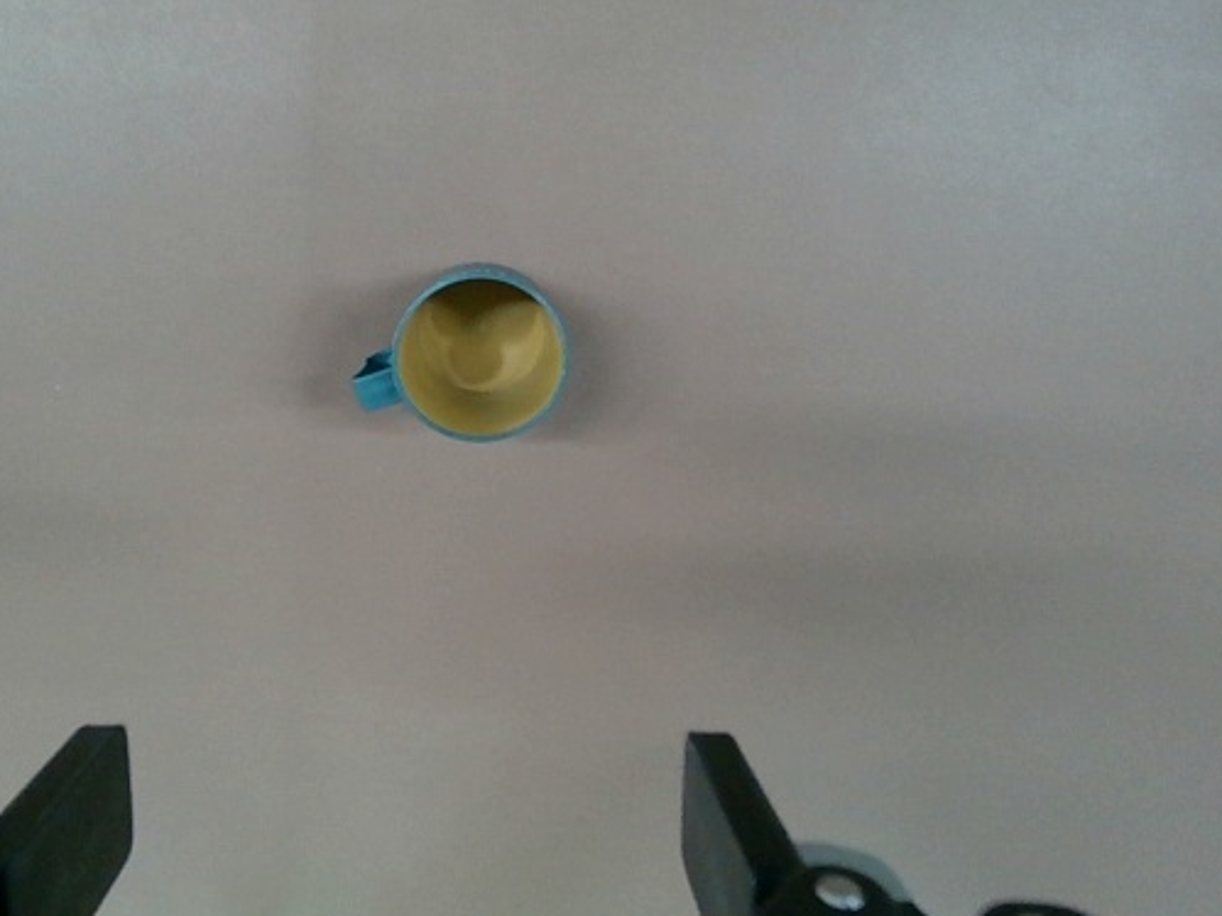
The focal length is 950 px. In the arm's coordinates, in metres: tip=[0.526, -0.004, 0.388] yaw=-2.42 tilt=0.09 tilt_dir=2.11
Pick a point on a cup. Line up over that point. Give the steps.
Cup: pixel (476, 361)
Going straight down, the gripper lands at: (463, 373)
Error right in the picture ≈ 0.007 m
Error up in the picture ≈ 0.008 m
Picture right, in the arm's axes = (cos(yaw), sin(yaw)) = (cos(-2.42), sin(-2.42)) = (-0.751, -0.661)
Picture up, in the arm's axes = (-sin(yaw), cos(yaw)) = (0.661, -0.751)
Move = error right × picture right + error up × picture up = 0.007 × (-0.751, -0.661) + 0.008 × (0.661, -0.751) = (0.000, -0.011) m
Goal = tip + move = (0.526, -0.004) + (0.000, -0.011) = (0.526, -0.015) m
Distance to move = √(0.000² + (-0.011)²) = 0.011 m
Already lined up (within 0.02 m)? 0.011 < 0.02, so yes
